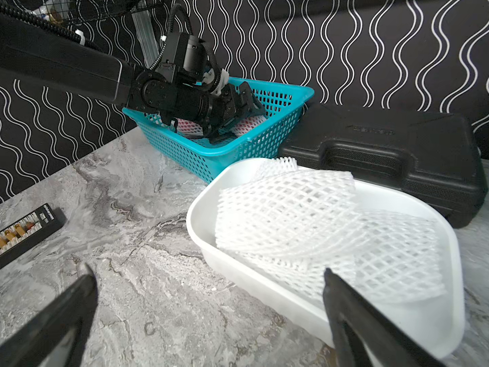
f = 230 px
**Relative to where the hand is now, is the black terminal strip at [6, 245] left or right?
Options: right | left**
left

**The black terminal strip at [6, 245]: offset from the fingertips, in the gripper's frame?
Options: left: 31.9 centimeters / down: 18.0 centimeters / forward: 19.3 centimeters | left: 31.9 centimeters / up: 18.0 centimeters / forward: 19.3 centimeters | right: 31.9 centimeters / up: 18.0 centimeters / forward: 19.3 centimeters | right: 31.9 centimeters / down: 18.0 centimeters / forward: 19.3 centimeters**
left: 31.9 centimeters / down: 18.0 centimeters / forward: 19.3 centimeters

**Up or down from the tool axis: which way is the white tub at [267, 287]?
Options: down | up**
down

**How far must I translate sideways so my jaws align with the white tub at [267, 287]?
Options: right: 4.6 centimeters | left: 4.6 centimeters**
right: 4.6 centimeters

